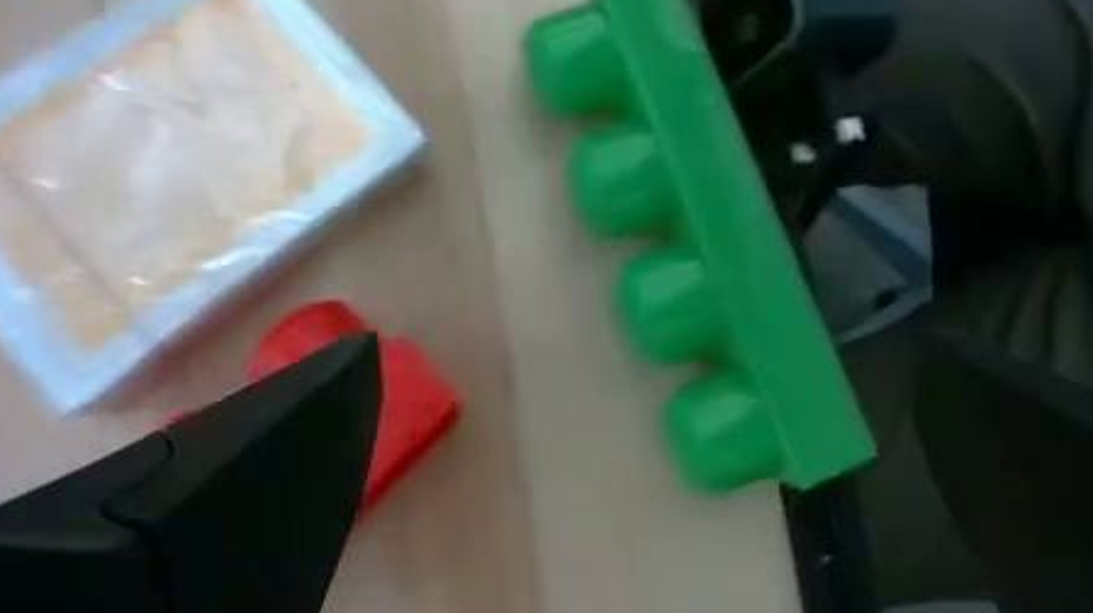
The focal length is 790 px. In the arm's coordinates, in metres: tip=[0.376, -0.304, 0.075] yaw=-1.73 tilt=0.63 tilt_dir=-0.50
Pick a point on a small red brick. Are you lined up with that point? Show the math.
Small red brick: at (410, 405)
Where the gripper would land if lowered straight down: (534, 386)
Offset right in the picture: about -0.031 m
Offset up in the picture: about -0.005 m
Picture right, in the arm's axes = (cos(yaw), sin(yaw)) = (cos(-1.73), sin(-1.73)) = (-0.159, -0.987)
Picture up, in the arm's axes = (-sin(yaw), cos(yaw)) = (0.987, -0.159)
Move = offset right * picture right + offset up * picture up = -0.031 * (-0.159, -0.987) + (-0.005) * (0.987, -0.159) = (0.000, 0.031) m
Target = tip + move = (0.376, -0.304) + (0.000, 0.031) = (0.376, -0.273) m
Distance to move = sqrt(0.000^2 + 0.031^2) = 0.031 m
Lined up (within 0.02 m)? 0.031 >= 0.02, so no
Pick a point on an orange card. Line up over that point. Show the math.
Orange card: at (135, 166)
Where the gripper would land if lowered straight down: (534, 386)
Offset right in the picture: about -0.090 m
Offset up in the picture: about 0.044 m
Picture right, in the arm's axes = (cos(yaw), sin(yaw)) = (cos(-1.73), sin(-1.73)) = (-0.159, -0.987)
Picture up, in the arm's axes = (-sin(yaw), cos(yaw)) = (0.987, -0.159)
Move = offset right * picture right + offset up * picture up = -0.090 * (-0.159, -0.987) + 0.044 * (0.987, -0.159) = (0.058, 0.082) m
Target = tip + move = (0.376, -0.304) + (0.058, 0.082) = (0.434, -0.222) m
Distance to move = sqrt(0.058^2 + 0.082^2) = 0.100 m
Lined up before the move (within 0.02 m)? 0.100 >= 0.02, so no
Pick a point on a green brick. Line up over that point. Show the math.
Green brick: at (707, 242)
Where the gripper would land if lowered straight down: (534, 386)
Offset right in the picture: about 0.033 m
Offset up in the picture: about 0.031 m
Picture right, in the arm's axes = (cos(yaw), sin(yaw)) = (cos(-1.73), sin(-1.73)) = (-0.159, -0.987)
Picture up, in the arm's axes = (-sin(yaw), cos(yaw)) = (0.987, -0.159)
Move = offset right * picture right + offset up * picture up = 0.033 * (-0.159, -0.987) + 0.031 * (0.987, -0.159) = (0.025, -0.038) m
Target = tip + move = (0.376, -0.304) + (0.025, -0.038) = (0.401, -0.342) m
Distance to move = sqrt(0.025^2 + (-0.038)^2) = 0.045 m
Lined up before the move (within 0.02 m)? 0.045 >= 0.02, so no
